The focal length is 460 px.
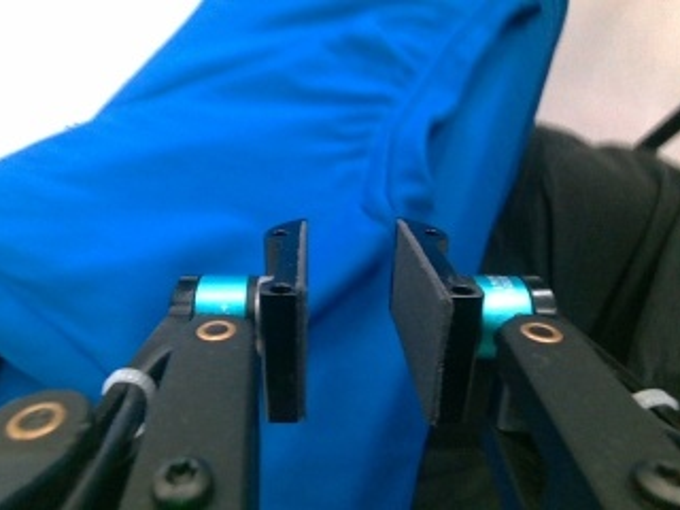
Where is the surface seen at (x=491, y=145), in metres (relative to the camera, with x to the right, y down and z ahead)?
(0.060, -0.043, 0.187)

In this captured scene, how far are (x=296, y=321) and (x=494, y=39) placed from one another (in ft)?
0.615

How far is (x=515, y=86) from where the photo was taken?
204 millimetres

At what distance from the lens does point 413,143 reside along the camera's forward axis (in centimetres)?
17.9

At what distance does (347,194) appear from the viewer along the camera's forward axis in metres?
0.175

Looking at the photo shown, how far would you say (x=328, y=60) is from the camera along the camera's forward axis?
20.0 cm

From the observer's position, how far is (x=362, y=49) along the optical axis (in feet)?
0.667

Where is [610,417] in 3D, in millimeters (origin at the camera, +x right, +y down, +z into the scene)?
(33, 20, 59)

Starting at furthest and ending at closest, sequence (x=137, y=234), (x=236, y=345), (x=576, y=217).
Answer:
(x=576, y=217), (x=137, y=234), (x=236, y=345)

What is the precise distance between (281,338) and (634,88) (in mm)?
1385

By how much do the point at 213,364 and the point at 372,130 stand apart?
0.470 feet

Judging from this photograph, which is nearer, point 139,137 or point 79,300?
point 79,300

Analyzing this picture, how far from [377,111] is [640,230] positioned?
22.1 cm

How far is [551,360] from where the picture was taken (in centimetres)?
6.8

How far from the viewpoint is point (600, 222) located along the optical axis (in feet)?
1.029

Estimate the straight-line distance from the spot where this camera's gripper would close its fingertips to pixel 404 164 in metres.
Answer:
0.076

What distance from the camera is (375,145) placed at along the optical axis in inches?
7.29

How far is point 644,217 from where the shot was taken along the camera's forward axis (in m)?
0.316

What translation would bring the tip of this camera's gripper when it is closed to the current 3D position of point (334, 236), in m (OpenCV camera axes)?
(-0.005, -0.008, 0.051)

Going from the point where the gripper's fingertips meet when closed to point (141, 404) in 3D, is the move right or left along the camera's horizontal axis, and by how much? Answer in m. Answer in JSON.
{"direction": "left", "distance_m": 0.031}

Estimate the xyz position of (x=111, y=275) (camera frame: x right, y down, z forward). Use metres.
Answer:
(-0.075, 0.007, 0.145)

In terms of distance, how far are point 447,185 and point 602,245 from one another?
0.183 m

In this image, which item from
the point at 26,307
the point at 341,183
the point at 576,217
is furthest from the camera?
the point at 576,217

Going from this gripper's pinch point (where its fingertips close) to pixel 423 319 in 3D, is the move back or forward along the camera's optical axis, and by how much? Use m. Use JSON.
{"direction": "back", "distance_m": 0.026}

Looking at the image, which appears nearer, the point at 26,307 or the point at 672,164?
the point at 26,307

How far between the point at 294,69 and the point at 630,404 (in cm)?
17.9

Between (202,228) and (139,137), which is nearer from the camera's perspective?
(202,228)
